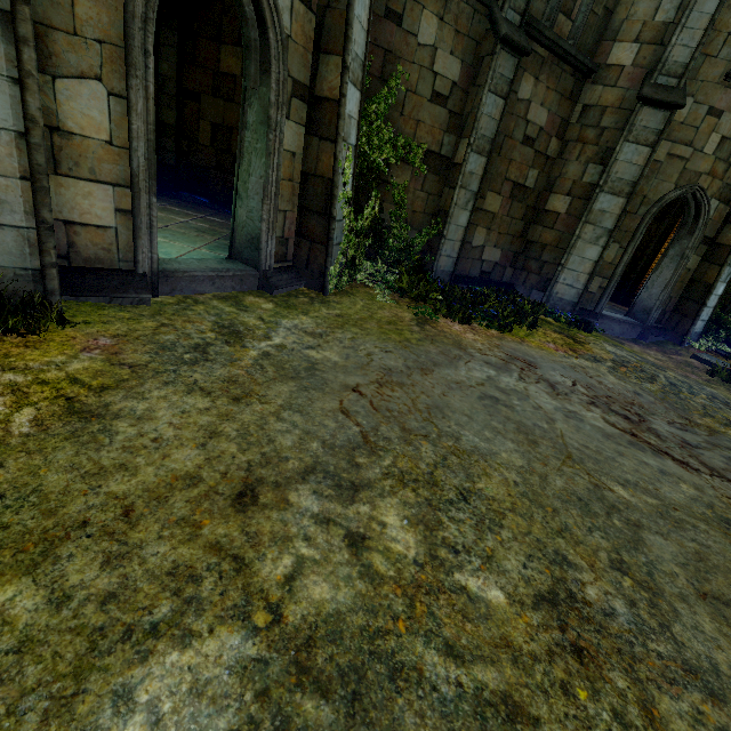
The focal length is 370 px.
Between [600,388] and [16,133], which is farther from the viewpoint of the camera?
[600,388]

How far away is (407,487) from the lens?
278 centimetres

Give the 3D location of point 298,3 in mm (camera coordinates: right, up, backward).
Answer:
(-903, 4887, -4941)

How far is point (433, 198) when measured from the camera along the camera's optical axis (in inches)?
351

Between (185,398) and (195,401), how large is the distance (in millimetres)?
95

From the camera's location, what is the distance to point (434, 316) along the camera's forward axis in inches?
262

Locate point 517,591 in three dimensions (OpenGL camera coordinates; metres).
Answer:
(0.92, -1.36, -2.20)

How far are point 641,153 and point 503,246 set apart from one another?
3.68 meters

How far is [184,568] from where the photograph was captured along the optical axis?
1867 mm

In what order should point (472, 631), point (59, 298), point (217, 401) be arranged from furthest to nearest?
point (59, 298) → point (217, 401) → point (472, 631)

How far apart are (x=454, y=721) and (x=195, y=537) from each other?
1500 mm

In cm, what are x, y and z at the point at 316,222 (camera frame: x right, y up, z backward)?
(-84, 249, -634)

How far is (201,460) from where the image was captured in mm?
2504

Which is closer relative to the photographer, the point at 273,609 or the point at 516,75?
the point at 273,609

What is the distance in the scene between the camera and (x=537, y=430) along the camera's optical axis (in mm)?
4078

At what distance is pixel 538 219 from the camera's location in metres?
10.7

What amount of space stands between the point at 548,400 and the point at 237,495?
414cm

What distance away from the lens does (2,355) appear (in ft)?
9.65

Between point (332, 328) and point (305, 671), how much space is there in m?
4.25

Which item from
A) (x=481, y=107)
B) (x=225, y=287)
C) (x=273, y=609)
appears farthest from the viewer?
(x=481, y=107)

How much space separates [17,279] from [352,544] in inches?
157

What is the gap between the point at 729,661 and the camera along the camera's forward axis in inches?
83.0
